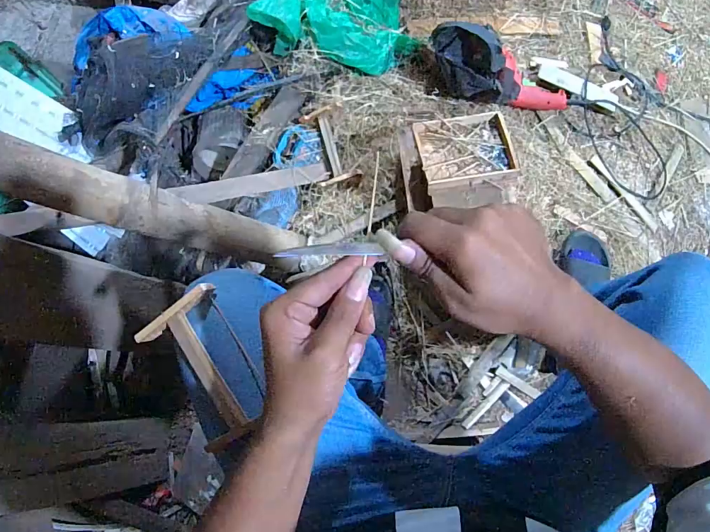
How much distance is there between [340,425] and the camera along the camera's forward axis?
46.4 centimetres

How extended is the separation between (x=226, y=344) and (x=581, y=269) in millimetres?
691

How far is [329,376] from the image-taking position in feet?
0.926

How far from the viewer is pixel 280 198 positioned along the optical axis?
93.1 cm

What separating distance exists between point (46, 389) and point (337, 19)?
998 millimetres

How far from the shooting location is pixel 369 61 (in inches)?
34.24

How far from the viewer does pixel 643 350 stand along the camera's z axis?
0.268 meters

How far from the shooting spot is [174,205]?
0.646 meters

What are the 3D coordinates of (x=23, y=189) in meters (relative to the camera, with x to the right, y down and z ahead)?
(-0.433, -0.095, 0.446)

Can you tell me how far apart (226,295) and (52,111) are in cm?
75.0

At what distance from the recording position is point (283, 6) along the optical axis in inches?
32.22

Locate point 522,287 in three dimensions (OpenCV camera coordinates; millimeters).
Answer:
(117, 16, 288)

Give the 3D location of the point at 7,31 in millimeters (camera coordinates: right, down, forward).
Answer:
(-858, -588, 716)

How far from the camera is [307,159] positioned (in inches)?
36.29

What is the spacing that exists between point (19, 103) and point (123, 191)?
0.502m

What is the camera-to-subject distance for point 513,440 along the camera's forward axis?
466mm
